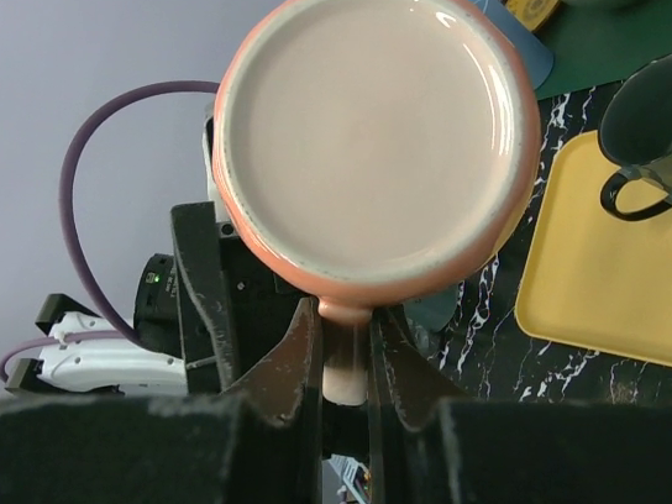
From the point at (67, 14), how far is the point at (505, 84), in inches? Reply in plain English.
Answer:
The distance from the point at (67, 14) to the point at (505, 84) is 33.3 inches.
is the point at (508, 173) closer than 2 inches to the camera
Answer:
no
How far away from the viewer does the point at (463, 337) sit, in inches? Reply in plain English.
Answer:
Seen from the camera, the point at (463, 337) lies at a depth of 22.8 inches.
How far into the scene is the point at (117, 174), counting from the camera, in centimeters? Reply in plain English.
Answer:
From the viewpoint of this photo, the point at (117, 174) is 79.4 centimeters away.
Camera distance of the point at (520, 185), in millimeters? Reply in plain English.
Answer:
The camera sees the point at (520, 185) at a depth of 107 millimeters.
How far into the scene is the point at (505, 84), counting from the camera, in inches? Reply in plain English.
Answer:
From the lens, the point at (505, 84) is about 4.2 inches away.
